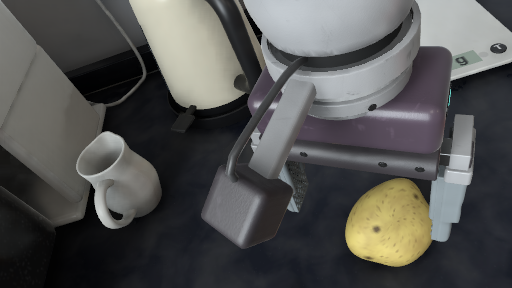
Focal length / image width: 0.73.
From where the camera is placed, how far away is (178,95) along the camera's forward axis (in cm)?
54.8

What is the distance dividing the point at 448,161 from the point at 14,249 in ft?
1.405

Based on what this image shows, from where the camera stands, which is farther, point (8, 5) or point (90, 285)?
point (8, 5)

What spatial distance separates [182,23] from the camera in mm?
456

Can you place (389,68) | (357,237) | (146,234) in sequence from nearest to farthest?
1. (389,68)
2. (357,237)
3. (146,234)

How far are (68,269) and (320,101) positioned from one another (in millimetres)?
442

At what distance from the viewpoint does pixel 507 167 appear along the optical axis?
0.395 m

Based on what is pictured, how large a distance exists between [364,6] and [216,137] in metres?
0.436

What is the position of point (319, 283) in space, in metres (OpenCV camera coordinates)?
(0.063, 0.138, 0.375)

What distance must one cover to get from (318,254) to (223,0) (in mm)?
283

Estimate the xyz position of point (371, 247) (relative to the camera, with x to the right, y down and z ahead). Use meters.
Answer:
(0.105, 0.094, 0.346)

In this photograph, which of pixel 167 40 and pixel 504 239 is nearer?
pixel 504 239

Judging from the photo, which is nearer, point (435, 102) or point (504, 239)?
point (435, 102)

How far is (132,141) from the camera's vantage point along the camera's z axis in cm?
59.8

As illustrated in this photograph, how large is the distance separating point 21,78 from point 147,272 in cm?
27.9

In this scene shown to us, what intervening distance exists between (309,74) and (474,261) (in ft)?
0.975

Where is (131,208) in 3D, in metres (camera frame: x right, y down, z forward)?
(-0.152, 0.079, 0.462)

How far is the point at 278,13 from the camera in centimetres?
13.3

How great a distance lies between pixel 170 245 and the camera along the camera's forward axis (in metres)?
0.454

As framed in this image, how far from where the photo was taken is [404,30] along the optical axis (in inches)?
6.27

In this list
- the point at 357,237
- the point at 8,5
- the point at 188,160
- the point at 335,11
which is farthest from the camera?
the point at 8,5

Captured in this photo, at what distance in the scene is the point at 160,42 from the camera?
0.482 metres

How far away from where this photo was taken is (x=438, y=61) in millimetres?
175
